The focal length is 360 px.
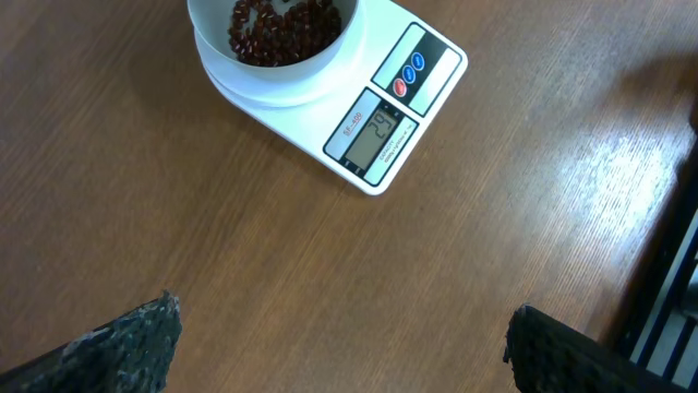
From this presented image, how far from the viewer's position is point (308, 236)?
302mm

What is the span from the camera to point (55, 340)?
0.29 meters

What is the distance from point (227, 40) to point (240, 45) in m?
0.01

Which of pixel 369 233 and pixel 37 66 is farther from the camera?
pixel 37 66

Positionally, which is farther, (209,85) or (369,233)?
(209,85)

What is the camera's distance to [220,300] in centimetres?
29.4

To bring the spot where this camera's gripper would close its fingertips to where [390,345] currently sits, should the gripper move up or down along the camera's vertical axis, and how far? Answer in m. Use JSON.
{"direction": "down", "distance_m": 0.087}

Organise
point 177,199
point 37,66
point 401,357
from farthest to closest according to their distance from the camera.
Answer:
point 37,66 → point 177,199 → point 401,357

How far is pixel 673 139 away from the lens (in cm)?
31.4

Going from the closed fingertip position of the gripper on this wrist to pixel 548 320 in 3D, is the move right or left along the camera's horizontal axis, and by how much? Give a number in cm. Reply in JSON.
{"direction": "right", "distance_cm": 4.8}

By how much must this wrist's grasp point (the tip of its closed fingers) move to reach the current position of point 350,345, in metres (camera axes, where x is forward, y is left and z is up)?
(0.193, -0.002, -0.087)

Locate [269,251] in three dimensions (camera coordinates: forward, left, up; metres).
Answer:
(0.300, 0.067, -0.046)

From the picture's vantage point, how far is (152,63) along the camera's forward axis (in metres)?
0.33

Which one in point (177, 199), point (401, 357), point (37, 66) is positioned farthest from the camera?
point (37, 66)

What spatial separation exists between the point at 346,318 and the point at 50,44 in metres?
0.38

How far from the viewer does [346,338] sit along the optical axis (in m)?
0.29

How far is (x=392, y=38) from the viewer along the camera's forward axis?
306 mm

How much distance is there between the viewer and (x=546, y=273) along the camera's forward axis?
29.7cm

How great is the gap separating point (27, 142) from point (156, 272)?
172 mm

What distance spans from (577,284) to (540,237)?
49 mm

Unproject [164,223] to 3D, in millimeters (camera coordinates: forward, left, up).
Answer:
(305, 160, -23)

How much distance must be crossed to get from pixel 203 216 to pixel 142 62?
0.525 ft

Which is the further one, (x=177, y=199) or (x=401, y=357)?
(x=177, y=199)

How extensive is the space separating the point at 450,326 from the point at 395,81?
0.21m

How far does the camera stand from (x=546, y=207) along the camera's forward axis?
0.30 m

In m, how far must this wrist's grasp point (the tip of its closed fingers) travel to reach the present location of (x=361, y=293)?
0.20

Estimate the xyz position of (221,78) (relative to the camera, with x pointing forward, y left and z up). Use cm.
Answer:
(28.1, 10.1, 9.5)
